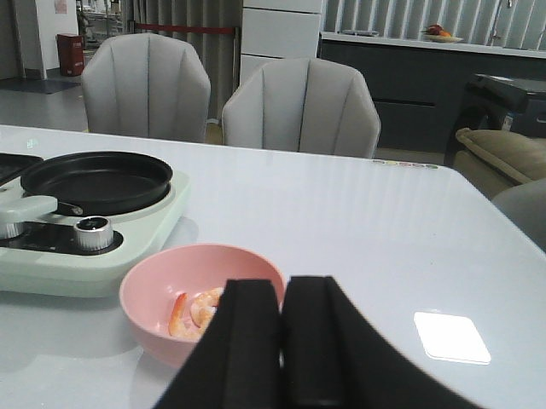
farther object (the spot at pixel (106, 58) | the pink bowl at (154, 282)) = spot at pixel (106, 58)
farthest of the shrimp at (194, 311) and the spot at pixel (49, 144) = spot at pixel (49, 144)
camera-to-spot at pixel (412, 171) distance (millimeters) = 847
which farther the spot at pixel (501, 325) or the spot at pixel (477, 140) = spot at pixel (477, 140)
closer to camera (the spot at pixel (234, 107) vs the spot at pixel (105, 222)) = spot at pixel (105, 222)
